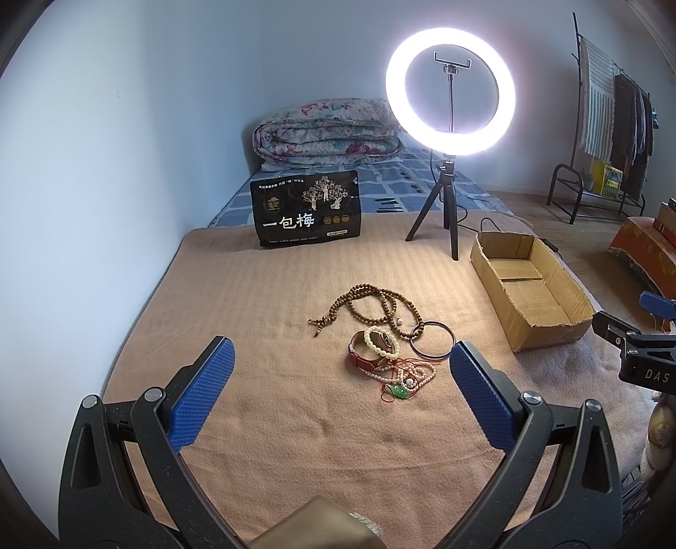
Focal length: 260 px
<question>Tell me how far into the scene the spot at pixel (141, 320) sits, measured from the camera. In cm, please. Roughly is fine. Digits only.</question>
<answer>40</answer>
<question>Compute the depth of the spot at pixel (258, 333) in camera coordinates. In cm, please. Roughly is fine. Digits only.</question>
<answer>39</answer>
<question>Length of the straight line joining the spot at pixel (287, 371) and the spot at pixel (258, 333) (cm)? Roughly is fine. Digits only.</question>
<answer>9</answer>
